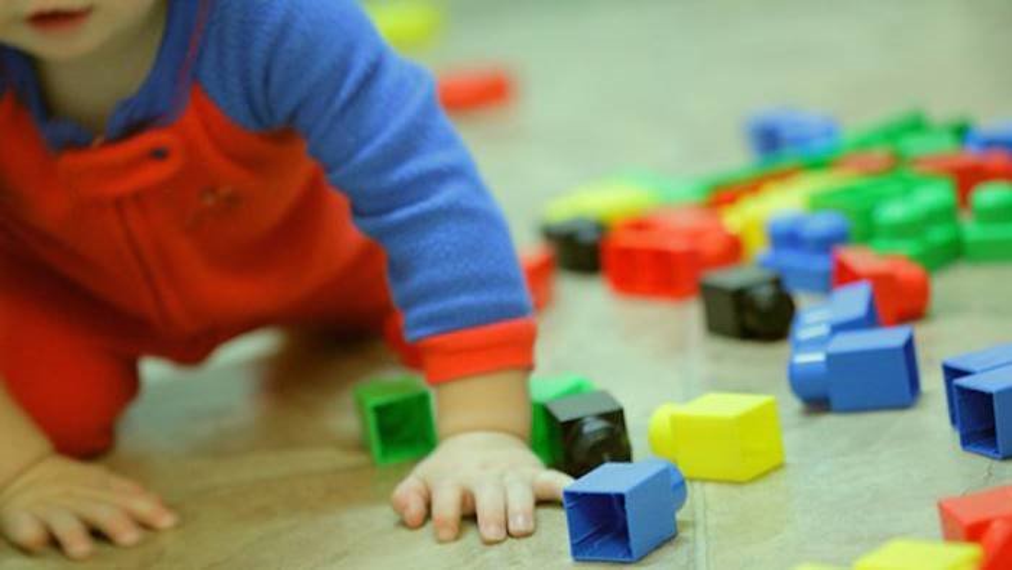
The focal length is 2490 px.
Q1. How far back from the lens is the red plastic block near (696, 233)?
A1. About 111.2 cm.

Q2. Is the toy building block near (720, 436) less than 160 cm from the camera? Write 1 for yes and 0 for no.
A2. 1

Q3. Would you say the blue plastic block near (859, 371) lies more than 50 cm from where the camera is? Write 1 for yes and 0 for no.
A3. 1

